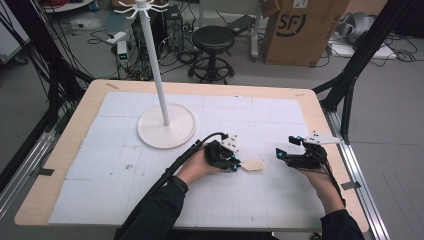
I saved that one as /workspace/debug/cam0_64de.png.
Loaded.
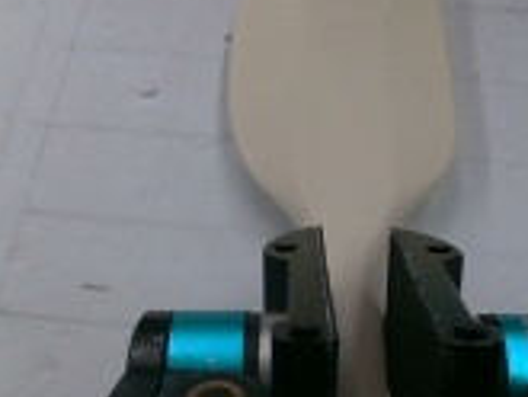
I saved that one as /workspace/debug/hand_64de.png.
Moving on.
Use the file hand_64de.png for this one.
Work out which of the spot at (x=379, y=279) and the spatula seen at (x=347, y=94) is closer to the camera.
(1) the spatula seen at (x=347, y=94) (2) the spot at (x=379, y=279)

(2) the spot at (x=379, y=279)

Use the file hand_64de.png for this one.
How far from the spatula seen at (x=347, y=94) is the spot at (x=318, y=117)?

0.008 metres

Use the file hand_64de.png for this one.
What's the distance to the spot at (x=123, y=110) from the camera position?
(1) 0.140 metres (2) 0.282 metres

(1) 0.140 metres

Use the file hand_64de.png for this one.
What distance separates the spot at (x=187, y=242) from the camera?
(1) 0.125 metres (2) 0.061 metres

(1) 0.125 metres

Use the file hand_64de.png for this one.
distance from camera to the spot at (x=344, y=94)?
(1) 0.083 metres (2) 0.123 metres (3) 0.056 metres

(2) 0.123 metres

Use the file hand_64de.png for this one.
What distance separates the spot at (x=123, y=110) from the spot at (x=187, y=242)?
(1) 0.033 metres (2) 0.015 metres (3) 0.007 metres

(1) 0.033 metres

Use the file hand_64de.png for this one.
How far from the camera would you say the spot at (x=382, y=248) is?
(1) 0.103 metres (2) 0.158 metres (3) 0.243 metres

(1) 0.103 metres

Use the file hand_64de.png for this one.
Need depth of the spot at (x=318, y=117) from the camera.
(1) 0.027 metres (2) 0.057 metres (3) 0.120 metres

(3) 0.120 metres

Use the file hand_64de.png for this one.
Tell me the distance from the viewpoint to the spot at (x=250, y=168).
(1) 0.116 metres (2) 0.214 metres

(1) 0.116 metres

